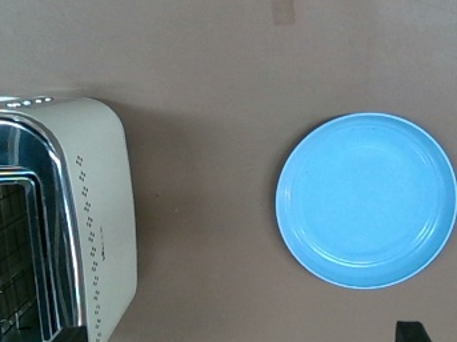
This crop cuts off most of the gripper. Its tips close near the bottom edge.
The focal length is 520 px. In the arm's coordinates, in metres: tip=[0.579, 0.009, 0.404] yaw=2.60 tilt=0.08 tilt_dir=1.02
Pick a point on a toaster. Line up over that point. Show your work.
Toaster: at (95, 214)
Where the gripper would land: (269, 133)
Gap right in the image ≈ -0.147 m
Gap up in the image ≈ -0.046 m
Image right, in the arm's axes = (cos(yaw), sin(yaw)) = (cos(2.60), sin(2.60)) = (-0.857, 0.516)
Image up, in the arm's axes = (-sin(yaw), cos(yaw)) = (-0.516, -0.857)
Move = gap right * image right + gap up * image up = -0.147 * (-0.857, 0.516) + (-0.046) * (-0.516, -0.857) = (0.150, -0.036) m
Goal = tip + move = (0.579, 0.009) + (0.150, -0.036) = (0.729, -0.027) m
Distance to move = sqrt(0.150^2 + (-0.036)^2) = 0.154 m
Already lined up (within 0.02 m)? 0.154 >= 0.02, so no
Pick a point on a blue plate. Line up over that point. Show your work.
Blue plate: at (367, 200)
Where the gripper would land: (269, 133)
Gap right in the image ≈ 0.108 m
Gap up in the image ≈ -0.076 m
Image right, in the arm's axes = (cos(yaw), sin(yaw)) = (cos(2.60), sin(2.60)) = (-0.857, 0.516)
Image up, in the arm's axes = (-sin(yaw), cos(yaw)) = (-0.516, -0.857)
Move = gap right * image right + gap up * image up = 0.108 * (-0.857, 0.516) + (-0.076) * (-0.516, -0.857) = (-0.053, 0.121) m
Goal = tip + move = (0.579, 0.009) + (-0.053, 0.121) = (0.526, 0.130) m
Distance to move = sqrt((-0.053)^2 + 0.121^2) = 0.132 m
Already lined up (within 0.02 m)? 0.132 >= 0.02, so no
